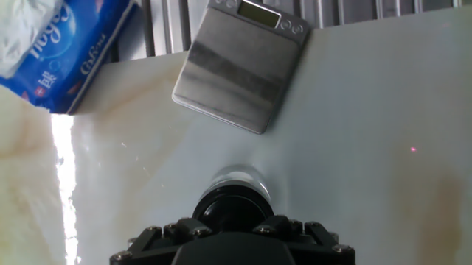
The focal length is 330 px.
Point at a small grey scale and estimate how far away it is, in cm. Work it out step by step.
Location: (248, 44)
Opposite edges: (193, 42), (289, 80)
Span in the image = sqrt((289 - 193)^2 + (80 - 42)^2) = 103 px
True span ≈ 10.5 cm
Depth = focal length * true span / span in the image = 330 * 10.5 / 103 = 33.6 cm
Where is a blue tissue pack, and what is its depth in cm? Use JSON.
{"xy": [51, 79], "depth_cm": 31.6}
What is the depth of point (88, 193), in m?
0.363
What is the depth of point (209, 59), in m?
0.338
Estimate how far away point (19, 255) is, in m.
0.369
